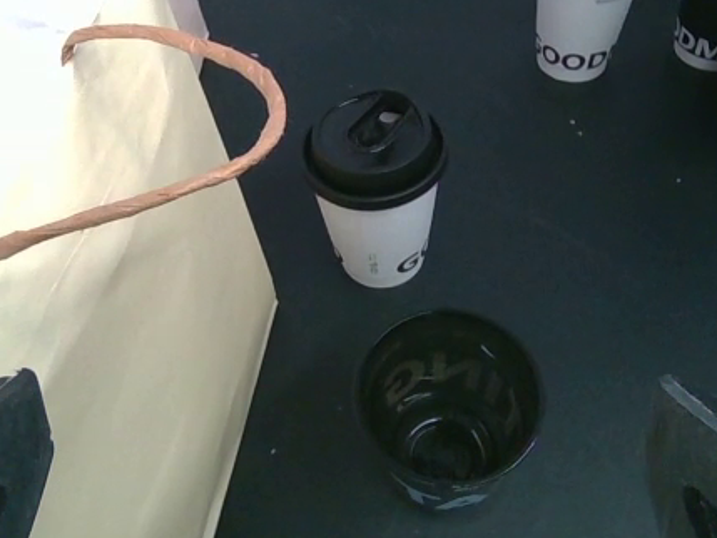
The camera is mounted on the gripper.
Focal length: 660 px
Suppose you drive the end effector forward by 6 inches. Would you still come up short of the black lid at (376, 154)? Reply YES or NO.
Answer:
YES
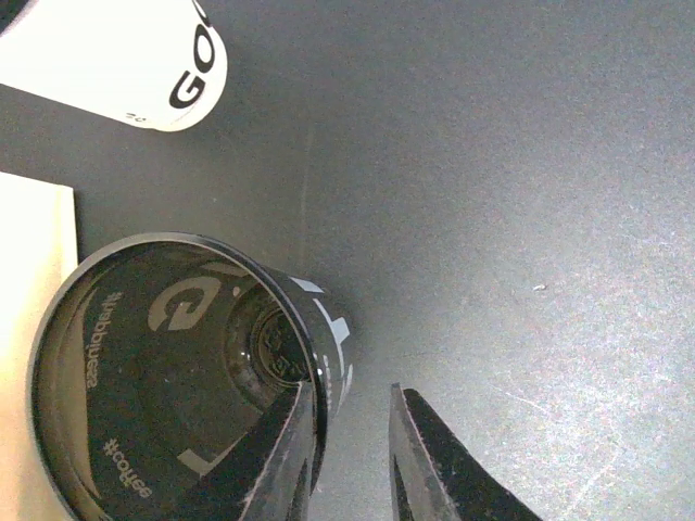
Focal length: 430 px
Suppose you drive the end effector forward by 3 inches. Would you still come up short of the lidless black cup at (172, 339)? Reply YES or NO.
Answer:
NO
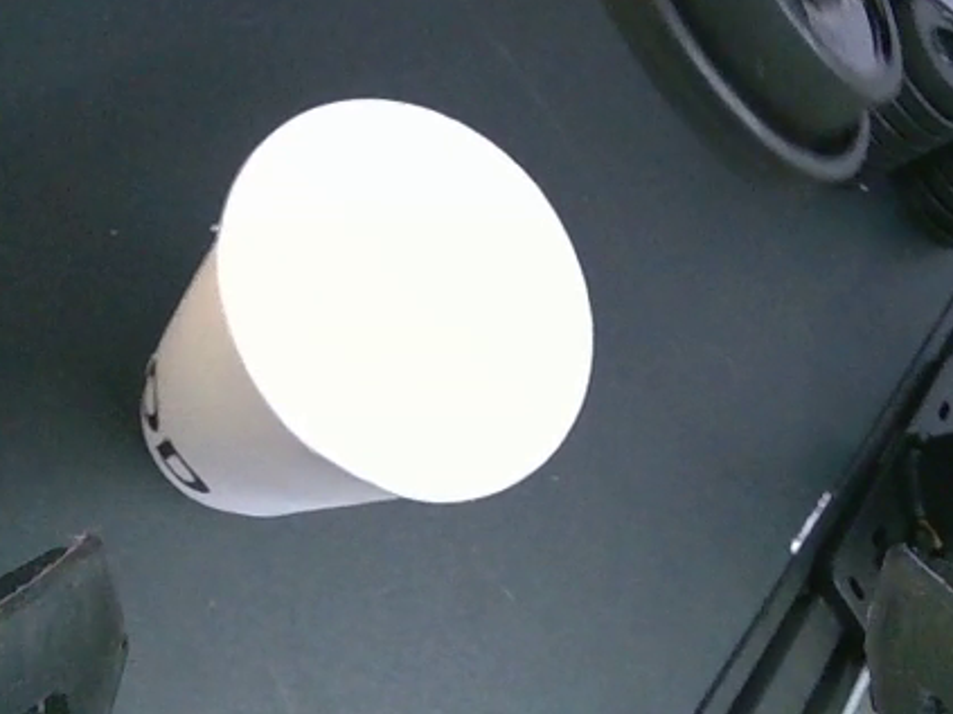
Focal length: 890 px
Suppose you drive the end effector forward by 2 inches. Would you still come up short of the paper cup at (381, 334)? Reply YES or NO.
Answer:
YES
